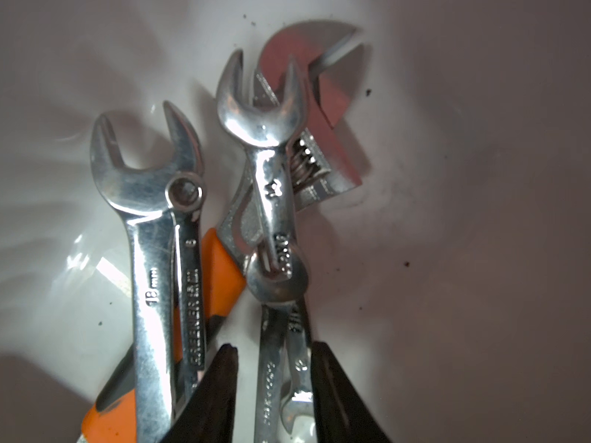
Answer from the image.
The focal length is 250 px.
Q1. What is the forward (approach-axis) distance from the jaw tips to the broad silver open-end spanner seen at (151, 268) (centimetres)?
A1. 0.9 centimetres

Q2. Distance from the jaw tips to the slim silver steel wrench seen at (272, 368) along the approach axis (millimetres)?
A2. 6 millimetres

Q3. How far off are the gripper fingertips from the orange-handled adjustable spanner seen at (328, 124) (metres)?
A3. 0.085 metres

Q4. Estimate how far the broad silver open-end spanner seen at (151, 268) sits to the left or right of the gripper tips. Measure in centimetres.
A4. Left by 4.3 centimetres

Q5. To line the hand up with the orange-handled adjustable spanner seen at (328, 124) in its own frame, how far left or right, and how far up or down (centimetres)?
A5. Right by 2.0 centimetres, up by 7.6 centimetres

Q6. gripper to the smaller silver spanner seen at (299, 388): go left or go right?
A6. Right

